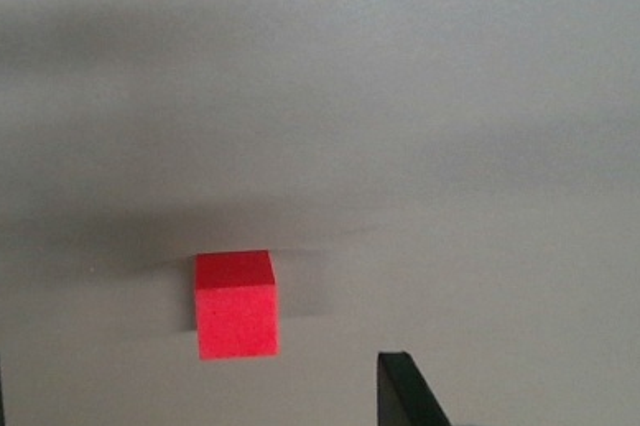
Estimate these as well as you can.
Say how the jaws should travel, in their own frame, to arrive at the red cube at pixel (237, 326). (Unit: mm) right by 14 mm, then down by 37 mm, then forward by 107 mm
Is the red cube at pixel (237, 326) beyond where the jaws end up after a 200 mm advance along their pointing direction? no
